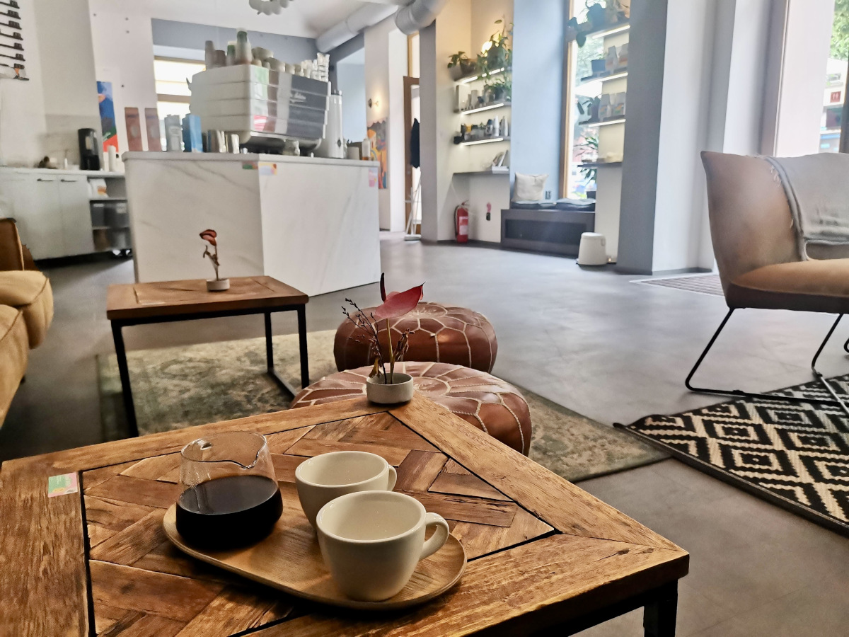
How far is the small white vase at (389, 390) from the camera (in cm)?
105.0
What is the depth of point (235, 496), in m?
0.622
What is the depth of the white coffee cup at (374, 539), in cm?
52.4
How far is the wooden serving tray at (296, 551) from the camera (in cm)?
57.5
